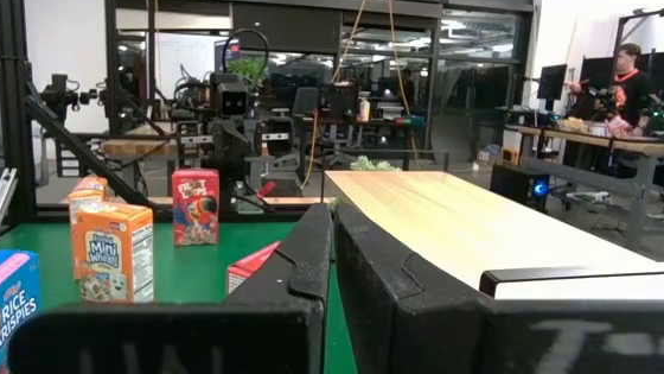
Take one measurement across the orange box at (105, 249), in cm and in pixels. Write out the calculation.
Real span ≈ 9.0 cm
Edge pixels: (72, 251), (153, 248)
Apparent span = √((153 - 72)² + (251 - 248)²) = 81 px
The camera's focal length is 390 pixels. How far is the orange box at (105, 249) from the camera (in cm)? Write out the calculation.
Depth = focal length × real span / apparent span = 390 × 9.0 / 81 = 43.3 cm
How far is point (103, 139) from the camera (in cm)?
197.3
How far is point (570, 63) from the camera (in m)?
4.286
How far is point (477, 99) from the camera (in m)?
4.838
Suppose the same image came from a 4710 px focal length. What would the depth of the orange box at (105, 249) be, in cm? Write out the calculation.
Depth = focal length × real span / apparent span = 4710 × 9.0 / 81 = 523.3 cm
